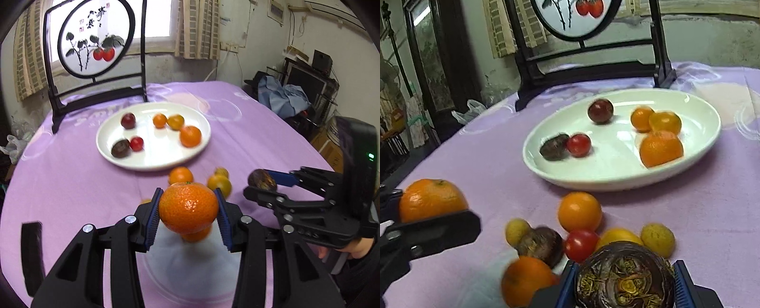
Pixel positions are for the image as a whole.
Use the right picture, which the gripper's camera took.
Operator: How far away from the viewer does the dark brown wrinkled fruit at (625, 289) sit? Tell me briefly.
Robot: 87 millimetres, roughly.
Operator: Are the camera and the spot at pixel (670, 304) more than 170 millimetres apart?
Robot: No
Operator: The spot at pixel (426, 296) vs the red tomato at (580, 244): is the first one nearer the camera?
Robot: No
Operator: Tell me how far it is between the dark brown wrinkled fruit at (625, 289) and the spot at pixel (575, 34). Tell me briefly.
Robot: About 548 millimetres apart.
Operator: From where this photo was taken, how far away is the spot at pixel (480, 45)? Answer in a sentence.
Robot: It's 1537 millimetres away.
